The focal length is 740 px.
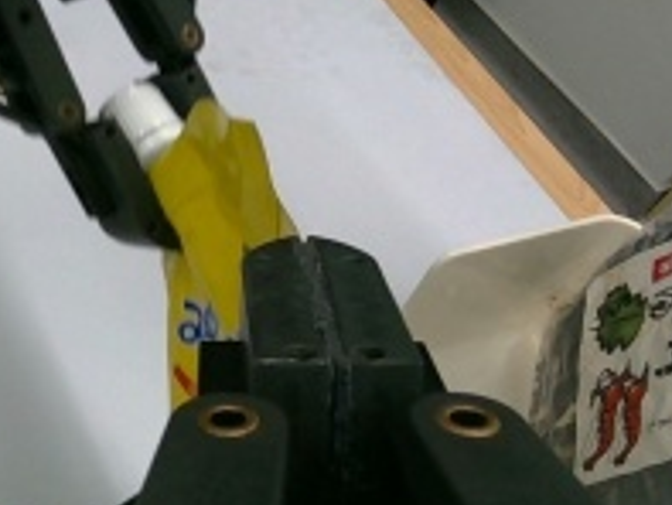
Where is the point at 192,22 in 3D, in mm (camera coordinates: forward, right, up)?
(199, -39, 63)

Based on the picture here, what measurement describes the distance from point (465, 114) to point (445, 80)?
39mm

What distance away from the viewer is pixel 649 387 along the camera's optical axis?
0.934ft

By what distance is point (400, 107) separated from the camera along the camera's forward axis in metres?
0.531

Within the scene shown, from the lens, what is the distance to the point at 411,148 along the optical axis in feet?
1.660

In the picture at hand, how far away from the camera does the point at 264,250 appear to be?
0.394 ft

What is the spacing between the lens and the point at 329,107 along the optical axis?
0.507 m

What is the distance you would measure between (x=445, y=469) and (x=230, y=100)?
437 mm

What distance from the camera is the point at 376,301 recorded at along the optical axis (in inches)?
3.76

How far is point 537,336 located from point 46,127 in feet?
1.050

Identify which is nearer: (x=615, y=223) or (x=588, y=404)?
(x=588, y=404)

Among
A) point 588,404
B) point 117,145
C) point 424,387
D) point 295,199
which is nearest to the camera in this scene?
point 424,387

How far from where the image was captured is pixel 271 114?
48.2 centimetres

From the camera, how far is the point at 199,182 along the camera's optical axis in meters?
0.176

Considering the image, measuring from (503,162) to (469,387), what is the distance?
0.638 feet

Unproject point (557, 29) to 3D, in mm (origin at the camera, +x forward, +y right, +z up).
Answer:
(1605, 452, 464)

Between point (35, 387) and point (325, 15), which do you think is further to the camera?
point (325, 15)

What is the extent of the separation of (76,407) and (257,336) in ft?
0.855

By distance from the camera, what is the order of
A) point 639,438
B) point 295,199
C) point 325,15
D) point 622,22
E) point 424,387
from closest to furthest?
1. point 424,387
2. point 639,438
3. point 295,199
4. point 325,15
5. point 622,22

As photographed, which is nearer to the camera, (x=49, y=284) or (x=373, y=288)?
(x=373, y=288)

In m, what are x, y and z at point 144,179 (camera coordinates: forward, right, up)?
(0.189, -0.050, 0.019)

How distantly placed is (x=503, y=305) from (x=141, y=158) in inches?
9.72

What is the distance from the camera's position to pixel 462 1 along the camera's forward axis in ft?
5.724
